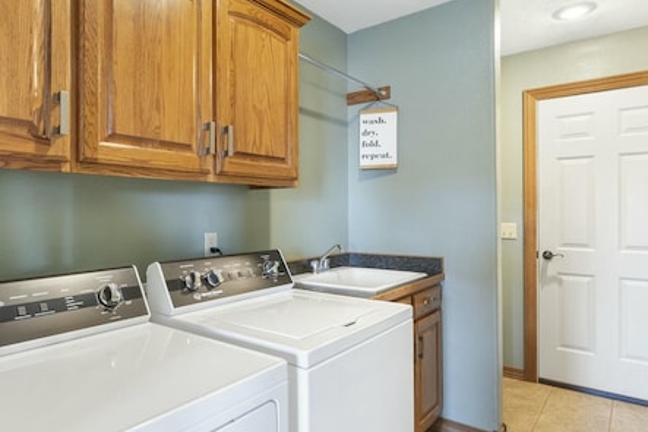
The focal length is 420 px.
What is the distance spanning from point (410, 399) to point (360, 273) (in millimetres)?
1016

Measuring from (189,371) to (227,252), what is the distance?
1002 millimetres

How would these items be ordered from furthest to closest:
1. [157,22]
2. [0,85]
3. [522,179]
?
[522,179] → [157,22] → [0,85]

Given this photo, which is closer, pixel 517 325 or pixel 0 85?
pixel 0 85

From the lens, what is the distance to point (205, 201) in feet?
5.90

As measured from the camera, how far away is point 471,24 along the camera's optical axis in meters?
2.32

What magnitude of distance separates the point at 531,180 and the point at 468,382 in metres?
1.53

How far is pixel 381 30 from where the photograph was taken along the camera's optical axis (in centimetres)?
263

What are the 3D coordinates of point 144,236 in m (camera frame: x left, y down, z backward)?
(0.70, 0.08, -1.57)

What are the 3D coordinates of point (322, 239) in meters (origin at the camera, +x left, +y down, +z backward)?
(0.02, 0.14, -2.53)

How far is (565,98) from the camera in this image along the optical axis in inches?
119

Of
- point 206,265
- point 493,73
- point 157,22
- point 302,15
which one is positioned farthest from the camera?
point 493,73

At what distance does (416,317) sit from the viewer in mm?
2133

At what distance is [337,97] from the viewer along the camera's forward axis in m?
2.65

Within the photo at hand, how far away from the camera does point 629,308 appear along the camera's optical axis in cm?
289

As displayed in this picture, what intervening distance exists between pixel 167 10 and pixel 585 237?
2.94 m

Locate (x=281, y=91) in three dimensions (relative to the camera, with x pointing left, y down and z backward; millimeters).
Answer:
(181, -516, -1718)

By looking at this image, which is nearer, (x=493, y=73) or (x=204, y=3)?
(x=204, y=3)

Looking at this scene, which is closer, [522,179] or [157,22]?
[157,22]

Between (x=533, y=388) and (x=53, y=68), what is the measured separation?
3344mm

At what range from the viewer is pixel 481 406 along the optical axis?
7.67ft

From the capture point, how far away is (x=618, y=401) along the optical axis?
290 cm

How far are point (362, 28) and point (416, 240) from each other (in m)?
1.39
